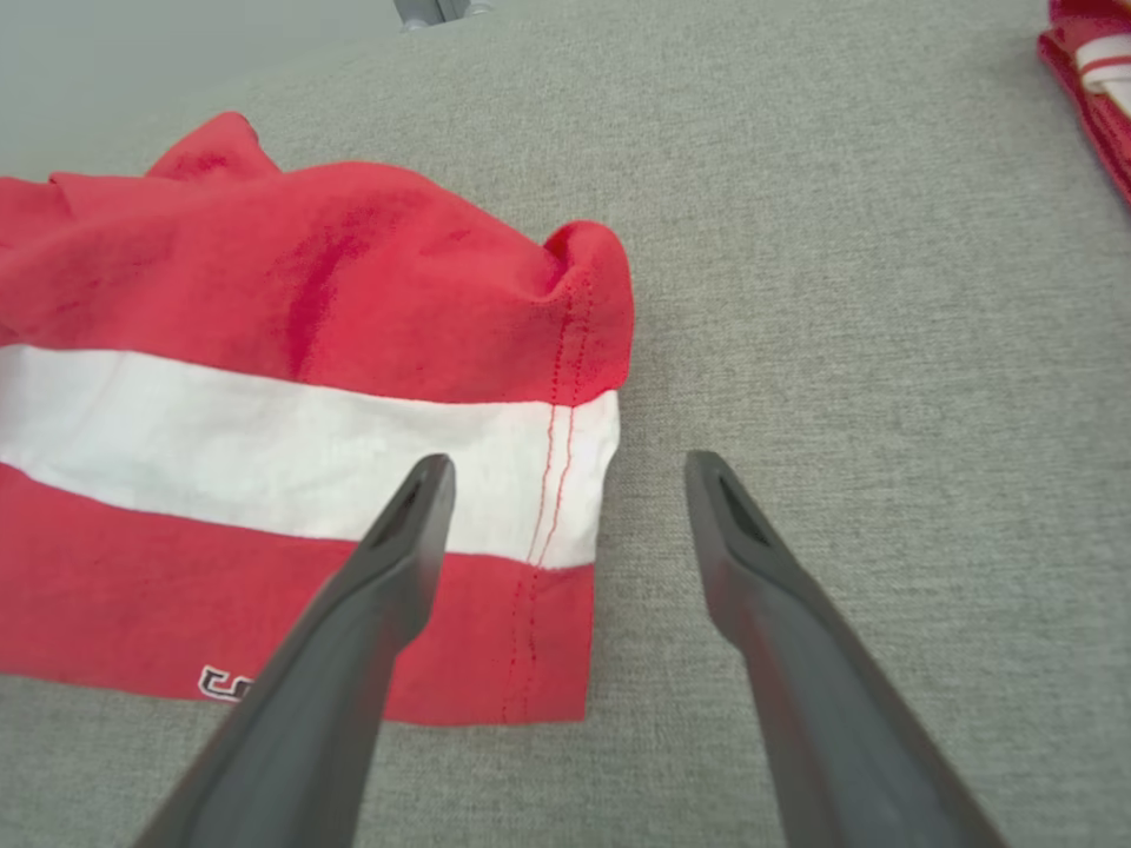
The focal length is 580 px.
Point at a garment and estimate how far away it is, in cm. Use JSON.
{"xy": [156, 360], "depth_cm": 13.8}
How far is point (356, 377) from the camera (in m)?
0.140
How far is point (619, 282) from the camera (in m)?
0.139
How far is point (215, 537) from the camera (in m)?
0.139
